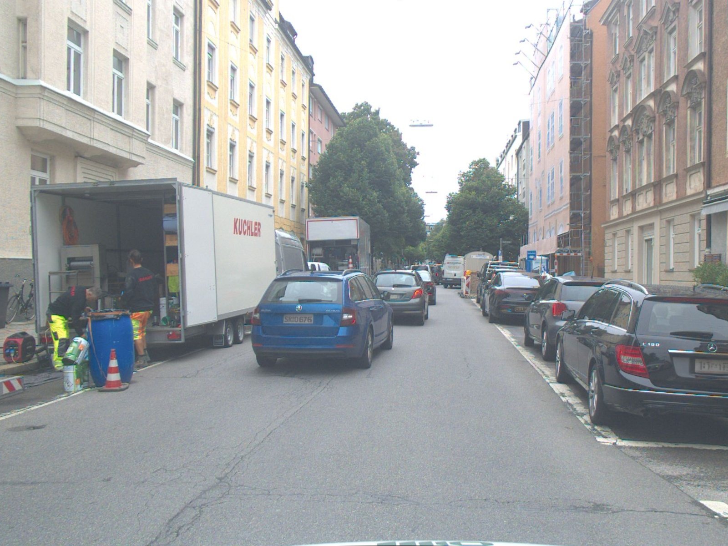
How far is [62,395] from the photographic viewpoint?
952 cm

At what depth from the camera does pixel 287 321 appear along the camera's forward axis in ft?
34.2

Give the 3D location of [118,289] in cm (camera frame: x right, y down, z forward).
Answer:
(-455, 29, 1385)

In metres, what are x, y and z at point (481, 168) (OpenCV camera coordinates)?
(11.27, -9.56, 70.15)

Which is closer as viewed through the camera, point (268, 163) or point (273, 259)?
point (273, 259)

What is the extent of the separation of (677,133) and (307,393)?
853 inches

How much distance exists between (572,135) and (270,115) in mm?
19571

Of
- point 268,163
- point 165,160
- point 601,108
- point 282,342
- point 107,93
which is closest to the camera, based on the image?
point 282,342

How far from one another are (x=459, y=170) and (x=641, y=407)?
6540 centimetres

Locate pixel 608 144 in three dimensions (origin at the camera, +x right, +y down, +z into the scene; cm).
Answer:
(1229, -615, 3646)

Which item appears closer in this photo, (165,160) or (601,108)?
(165,160)

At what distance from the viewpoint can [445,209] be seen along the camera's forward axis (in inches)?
2768

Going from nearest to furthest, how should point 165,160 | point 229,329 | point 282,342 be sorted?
point 282,342, point 229,329, point 165,160

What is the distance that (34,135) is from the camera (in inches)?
769

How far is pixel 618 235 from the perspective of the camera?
36033 millimetres

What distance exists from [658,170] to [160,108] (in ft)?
64.1

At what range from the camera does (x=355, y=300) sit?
10486mm

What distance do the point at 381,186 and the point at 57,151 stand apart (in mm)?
34878

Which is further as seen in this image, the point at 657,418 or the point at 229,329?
the point at 229,329

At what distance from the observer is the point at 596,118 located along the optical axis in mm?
41048

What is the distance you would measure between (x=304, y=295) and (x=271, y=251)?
281 inches

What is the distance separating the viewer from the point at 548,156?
4886cm

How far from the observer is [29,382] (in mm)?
10163
